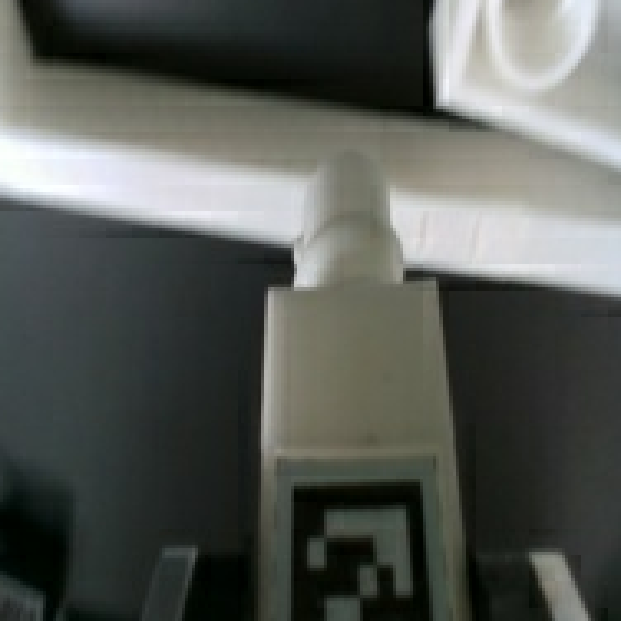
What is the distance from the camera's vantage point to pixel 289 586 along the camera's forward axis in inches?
2.89

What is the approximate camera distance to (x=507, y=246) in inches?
8.00

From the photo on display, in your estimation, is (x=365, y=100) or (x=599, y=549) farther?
(x=599, y=549)

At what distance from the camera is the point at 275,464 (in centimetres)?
8.0

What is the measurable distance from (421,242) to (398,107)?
0.035m

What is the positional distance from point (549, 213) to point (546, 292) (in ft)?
0.192

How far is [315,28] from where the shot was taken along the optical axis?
8.16 inches

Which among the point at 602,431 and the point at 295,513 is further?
the point at 602,431

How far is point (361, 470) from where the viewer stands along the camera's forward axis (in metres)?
0.078

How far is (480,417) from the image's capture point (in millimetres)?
291

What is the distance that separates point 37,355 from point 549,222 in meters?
0.285

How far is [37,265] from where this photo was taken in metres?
0.285

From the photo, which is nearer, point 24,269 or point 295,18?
point 295,18

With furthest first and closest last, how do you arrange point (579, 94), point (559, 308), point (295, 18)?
1. point (559, 308)
2. point (295, 18)
3. point (579, 94)

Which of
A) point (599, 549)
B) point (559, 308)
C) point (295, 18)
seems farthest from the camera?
point (599, 549)

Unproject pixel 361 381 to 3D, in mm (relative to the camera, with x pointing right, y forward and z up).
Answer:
(8, 84, -6)

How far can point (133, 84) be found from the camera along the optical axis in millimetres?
219

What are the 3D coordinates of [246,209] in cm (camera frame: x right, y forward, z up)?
(-2.6, 20.9, 2.3)

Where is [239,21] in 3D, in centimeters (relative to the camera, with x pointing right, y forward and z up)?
(-2.8, 21.0, 6.5)

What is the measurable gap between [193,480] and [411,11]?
0.780ft

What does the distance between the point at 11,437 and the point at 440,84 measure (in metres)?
0.323

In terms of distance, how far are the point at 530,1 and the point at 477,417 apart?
144 mm

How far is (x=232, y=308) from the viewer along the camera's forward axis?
28.1 centimetres
